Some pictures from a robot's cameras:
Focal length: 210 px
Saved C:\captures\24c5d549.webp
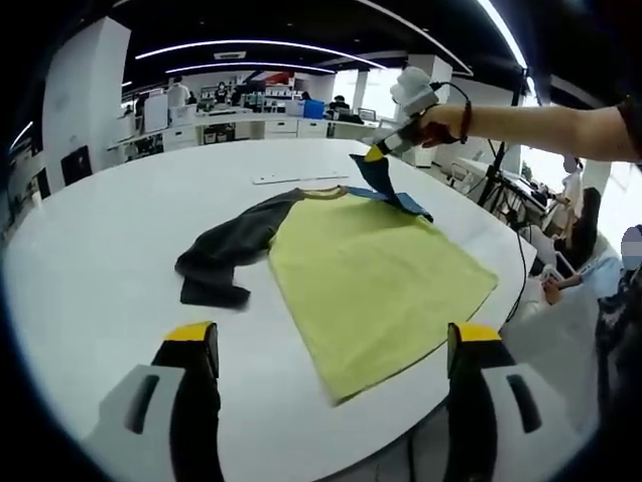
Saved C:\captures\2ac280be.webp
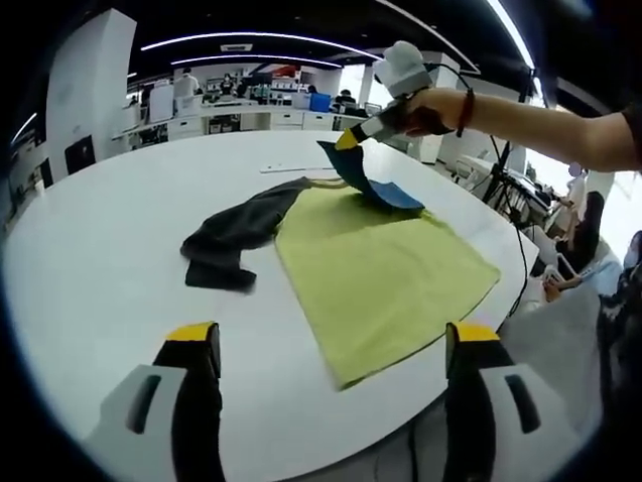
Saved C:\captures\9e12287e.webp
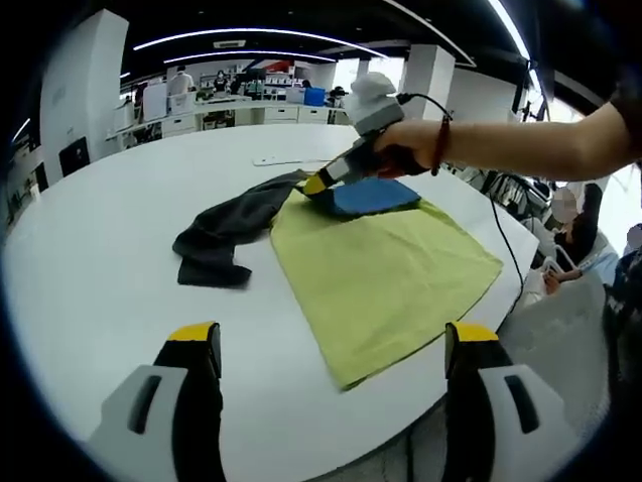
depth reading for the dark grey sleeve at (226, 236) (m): 0.28
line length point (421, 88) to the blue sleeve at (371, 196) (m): 4.34
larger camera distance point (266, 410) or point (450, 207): point (450, 207)
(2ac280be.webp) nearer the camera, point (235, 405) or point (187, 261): point (235, 405)
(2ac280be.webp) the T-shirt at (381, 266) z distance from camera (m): 0.30
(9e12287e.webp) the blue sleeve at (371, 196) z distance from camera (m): 0.41
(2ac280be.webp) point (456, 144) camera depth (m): 3.71
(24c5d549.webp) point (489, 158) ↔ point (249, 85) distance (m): 5.98
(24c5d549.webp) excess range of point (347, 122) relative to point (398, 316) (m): 2.24
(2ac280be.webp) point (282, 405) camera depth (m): 0.15
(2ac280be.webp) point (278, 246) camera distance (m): 0.31
